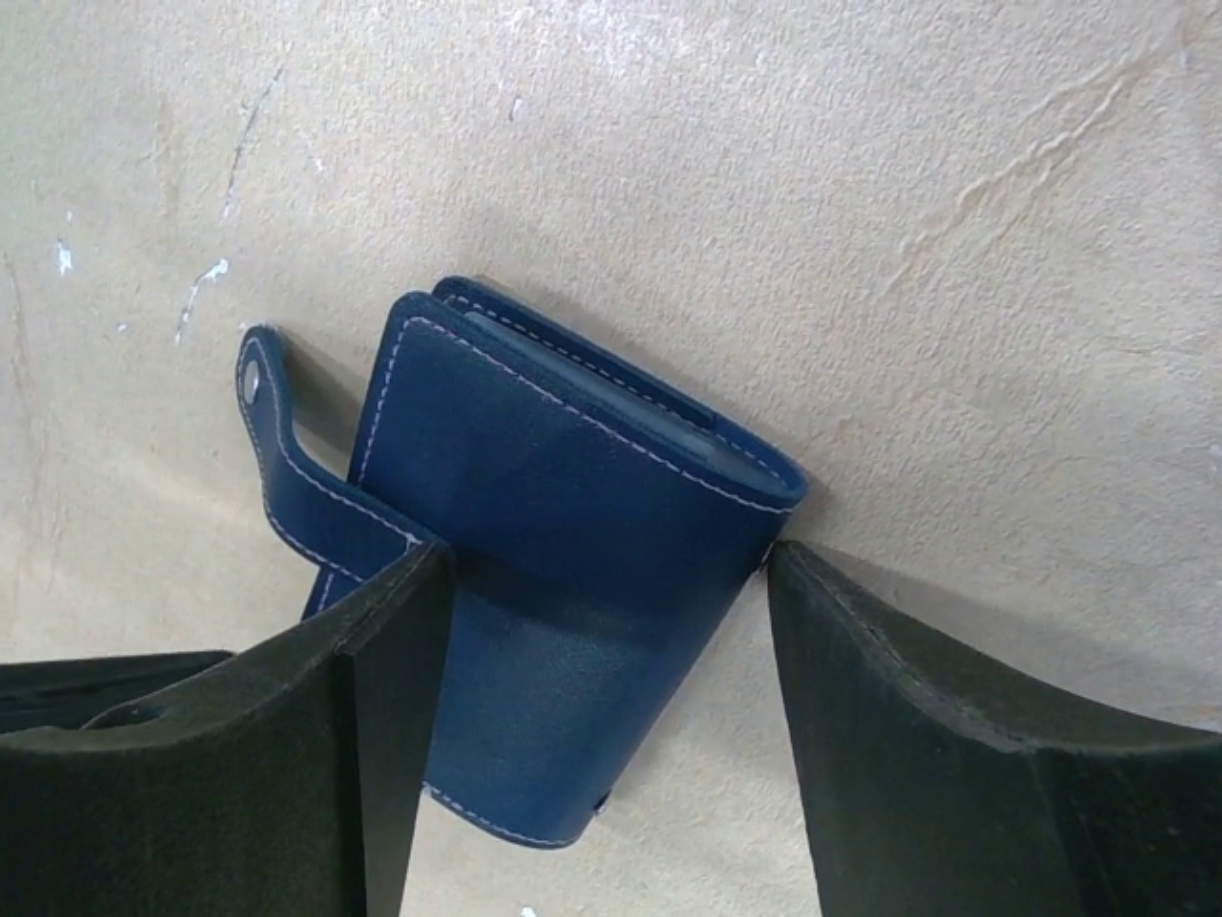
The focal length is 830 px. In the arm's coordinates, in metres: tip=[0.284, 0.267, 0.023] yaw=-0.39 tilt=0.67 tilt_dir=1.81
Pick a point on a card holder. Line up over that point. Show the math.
Card holder: at (606, 501)
Spot straight below the gripper: (610, 556)
Gap right in the image ~ 0.002 m
Gap up in the image ~ 0.013 m
Image right, in the arm's axes = (cos(yaw), sin(yaw)) = (cos(-0.39), sin(-0.39)) = (0.925, -0.380)
Image up, in the arm's axes = (-sin(yaw), cos(yaw)) = (0.380, 0.925)
Move = gap right * image right + gap up * image up = 0.002 * (0.925, -0.380) + 0.013 * (0.380, 0.925) = (0.007, 0.011) m
Goal = tip + move = (0.284, 0.267) + (0.007, 0.011) = (0.291, 0.278) m
Length of the move = sqrt(0.007**2 + 0.011**2) = 0.013 m
Lined up before moving (within 0.02 m)? 0.013 < 0.02, so yes
